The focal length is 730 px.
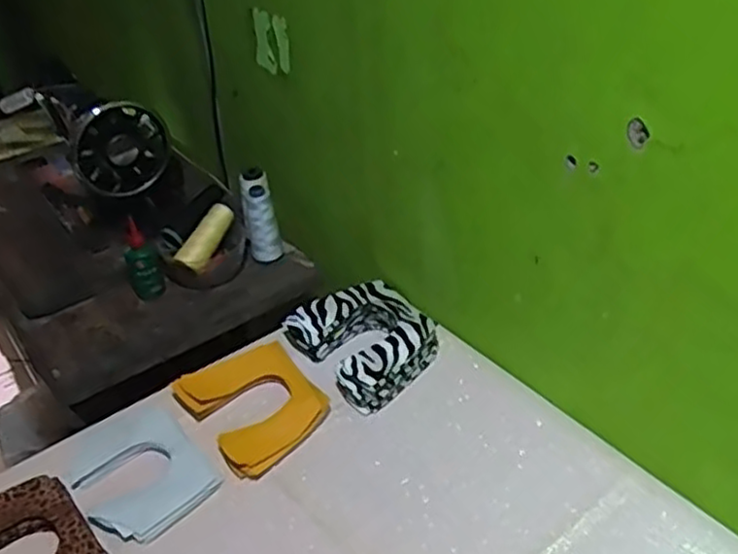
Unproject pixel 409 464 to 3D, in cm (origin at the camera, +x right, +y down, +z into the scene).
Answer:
(4.2, 19.4, 75.2)

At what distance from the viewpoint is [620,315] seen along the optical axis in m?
0.682

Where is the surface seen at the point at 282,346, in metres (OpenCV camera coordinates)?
(-0.105, 0.084, 0.873)

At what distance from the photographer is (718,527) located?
665 millimetres

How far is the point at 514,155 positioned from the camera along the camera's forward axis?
27.54 inches

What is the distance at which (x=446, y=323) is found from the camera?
0.911 m

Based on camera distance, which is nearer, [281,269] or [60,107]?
[281,269]

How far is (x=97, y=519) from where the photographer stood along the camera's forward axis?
70.6 cm

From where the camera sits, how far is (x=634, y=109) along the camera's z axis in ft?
1.895

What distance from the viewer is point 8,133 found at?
1.515 metres

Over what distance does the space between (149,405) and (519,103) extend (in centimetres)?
52.2

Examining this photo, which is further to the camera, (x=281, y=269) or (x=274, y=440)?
(x=281, y=269)

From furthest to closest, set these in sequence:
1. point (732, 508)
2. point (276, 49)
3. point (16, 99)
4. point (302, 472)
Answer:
point (16, 99) → point (276, 49) → point (302, 472) → point (732, 508)

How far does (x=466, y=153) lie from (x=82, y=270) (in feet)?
2.177

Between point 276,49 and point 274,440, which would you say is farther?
point 276,49

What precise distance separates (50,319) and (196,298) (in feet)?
0.653

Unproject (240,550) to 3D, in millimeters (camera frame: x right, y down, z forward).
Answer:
(-122, 258, 686)

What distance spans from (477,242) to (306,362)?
0.824 feet

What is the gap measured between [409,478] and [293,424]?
137mm

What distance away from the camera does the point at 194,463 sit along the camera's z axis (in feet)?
2.485

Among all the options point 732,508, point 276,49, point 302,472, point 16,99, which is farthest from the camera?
point 16,99

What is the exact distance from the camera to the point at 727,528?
0.663 m

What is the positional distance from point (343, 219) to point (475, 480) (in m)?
0.463
